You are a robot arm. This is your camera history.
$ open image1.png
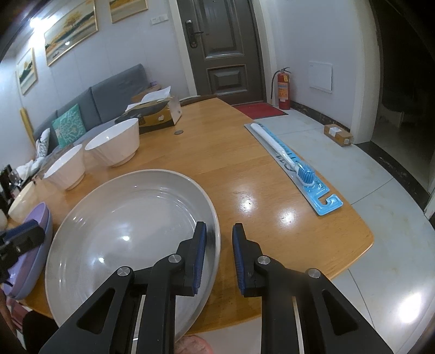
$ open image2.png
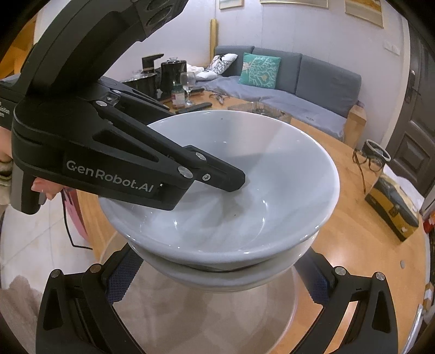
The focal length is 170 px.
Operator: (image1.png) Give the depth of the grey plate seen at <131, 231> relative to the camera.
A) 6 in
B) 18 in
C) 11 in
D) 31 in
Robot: A
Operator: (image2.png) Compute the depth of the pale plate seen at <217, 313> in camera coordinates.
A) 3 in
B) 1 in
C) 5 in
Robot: C
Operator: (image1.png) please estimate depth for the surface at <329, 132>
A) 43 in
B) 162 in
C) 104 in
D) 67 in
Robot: A
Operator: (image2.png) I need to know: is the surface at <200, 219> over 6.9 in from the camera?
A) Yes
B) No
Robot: B
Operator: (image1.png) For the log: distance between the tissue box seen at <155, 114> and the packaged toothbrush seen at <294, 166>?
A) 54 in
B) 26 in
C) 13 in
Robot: C
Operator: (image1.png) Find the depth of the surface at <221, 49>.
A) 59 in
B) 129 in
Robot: A
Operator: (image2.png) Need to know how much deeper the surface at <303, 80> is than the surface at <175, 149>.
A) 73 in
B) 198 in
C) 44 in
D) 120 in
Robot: C
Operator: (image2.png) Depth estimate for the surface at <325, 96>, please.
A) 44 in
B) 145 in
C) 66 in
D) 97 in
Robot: A
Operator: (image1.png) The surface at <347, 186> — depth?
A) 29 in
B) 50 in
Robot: A
